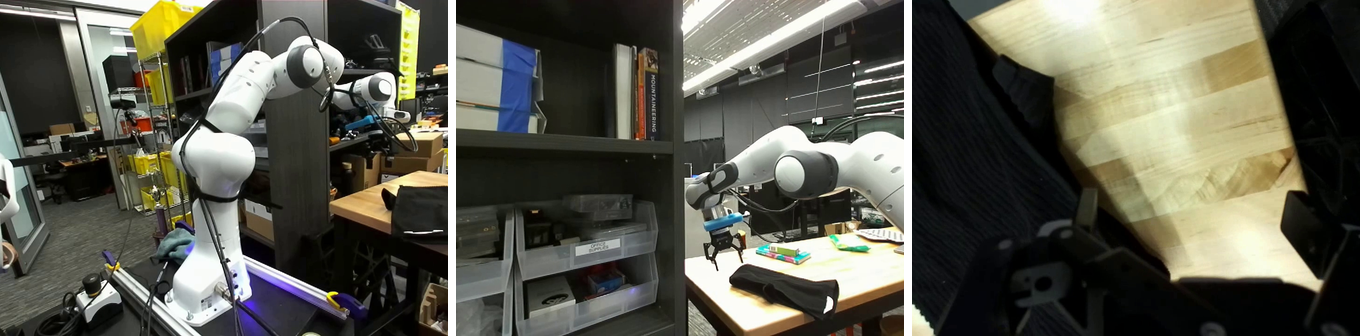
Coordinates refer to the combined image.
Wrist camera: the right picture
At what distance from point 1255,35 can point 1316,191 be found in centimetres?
53.1

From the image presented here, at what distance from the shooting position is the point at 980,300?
83 millimetres

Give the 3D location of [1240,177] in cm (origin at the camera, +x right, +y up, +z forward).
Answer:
(7.7, -0.7, 25.2)

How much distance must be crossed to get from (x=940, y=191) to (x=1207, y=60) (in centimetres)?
24.1

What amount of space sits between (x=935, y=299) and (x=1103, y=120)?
226mm

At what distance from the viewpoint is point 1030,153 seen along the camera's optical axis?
0.239 m

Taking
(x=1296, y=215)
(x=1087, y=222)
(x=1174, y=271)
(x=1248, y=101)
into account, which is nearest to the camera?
(x=1087, y=222)

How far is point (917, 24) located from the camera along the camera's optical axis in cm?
28.9

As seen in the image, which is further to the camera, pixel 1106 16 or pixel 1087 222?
pixel 1106 16

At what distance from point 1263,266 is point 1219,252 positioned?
1.26 inches

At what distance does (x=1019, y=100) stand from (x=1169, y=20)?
12.2 cm

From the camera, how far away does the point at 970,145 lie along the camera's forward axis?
0.274 metres

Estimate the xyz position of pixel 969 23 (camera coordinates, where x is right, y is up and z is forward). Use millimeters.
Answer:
(-142, 124, 290)

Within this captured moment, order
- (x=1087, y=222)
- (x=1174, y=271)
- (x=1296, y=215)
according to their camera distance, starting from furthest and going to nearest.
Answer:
(x=1174, y=271) > (x=1296, y=215) > (x=1087, y=222)

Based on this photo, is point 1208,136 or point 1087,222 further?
point 1208,136

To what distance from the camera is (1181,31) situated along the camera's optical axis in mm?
250

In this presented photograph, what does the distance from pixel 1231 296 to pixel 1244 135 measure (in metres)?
0.176

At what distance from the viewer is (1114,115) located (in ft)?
0.884

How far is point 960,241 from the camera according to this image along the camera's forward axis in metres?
0.293

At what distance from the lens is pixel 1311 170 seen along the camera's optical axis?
647mm

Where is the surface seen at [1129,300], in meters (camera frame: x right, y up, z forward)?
(-0.002, -0.031, 0.081)

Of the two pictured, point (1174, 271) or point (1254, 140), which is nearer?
point (1254, 140)

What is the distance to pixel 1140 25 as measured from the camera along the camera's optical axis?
256 millimetres
